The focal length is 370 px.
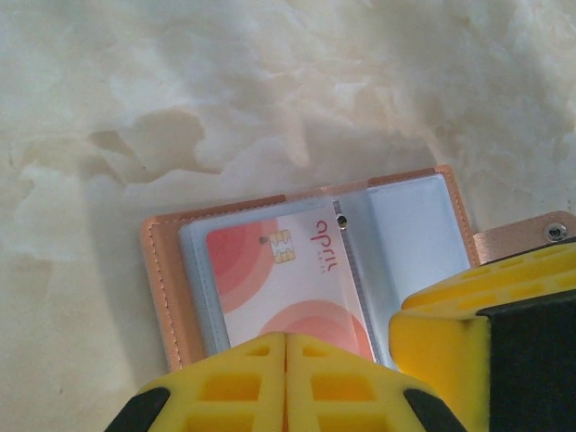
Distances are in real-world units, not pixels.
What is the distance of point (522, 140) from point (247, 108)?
7.64 inches

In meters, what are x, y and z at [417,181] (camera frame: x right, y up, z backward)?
(0.063, 0.017, -0.178)

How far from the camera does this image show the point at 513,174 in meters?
0.229

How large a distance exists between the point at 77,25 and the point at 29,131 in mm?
44

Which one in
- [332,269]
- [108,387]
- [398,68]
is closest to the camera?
[108,387]

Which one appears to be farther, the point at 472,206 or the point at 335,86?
the point at 472,206

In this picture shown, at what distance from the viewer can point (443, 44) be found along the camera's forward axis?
0.223 m

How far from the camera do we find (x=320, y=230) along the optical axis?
0.145 meters

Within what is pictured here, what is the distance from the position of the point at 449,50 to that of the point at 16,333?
0.255 m

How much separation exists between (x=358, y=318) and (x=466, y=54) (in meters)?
0.189

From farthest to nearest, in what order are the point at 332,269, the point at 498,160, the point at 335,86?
the point at 498,160, the point at 335,86, the point at 332,269

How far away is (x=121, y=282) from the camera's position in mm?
119

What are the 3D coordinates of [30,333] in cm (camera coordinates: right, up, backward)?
(-7.6, -3.5, -10.5)

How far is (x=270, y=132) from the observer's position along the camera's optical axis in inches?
6.12

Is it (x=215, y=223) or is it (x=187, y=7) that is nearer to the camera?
(x=215, y=223)

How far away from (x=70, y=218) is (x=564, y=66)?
1.171 feet

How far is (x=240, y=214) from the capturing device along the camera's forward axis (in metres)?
0.131

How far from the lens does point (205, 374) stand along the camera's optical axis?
0.227 ft

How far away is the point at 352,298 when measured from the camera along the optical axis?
0.474 feet

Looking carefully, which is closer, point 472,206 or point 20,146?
point 20,146

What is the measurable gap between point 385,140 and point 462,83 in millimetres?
82

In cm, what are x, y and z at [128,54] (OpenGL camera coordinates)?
(-6.0, 6.0, -13.5)

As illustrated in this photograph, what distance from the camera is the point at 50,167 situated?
116 millimetres
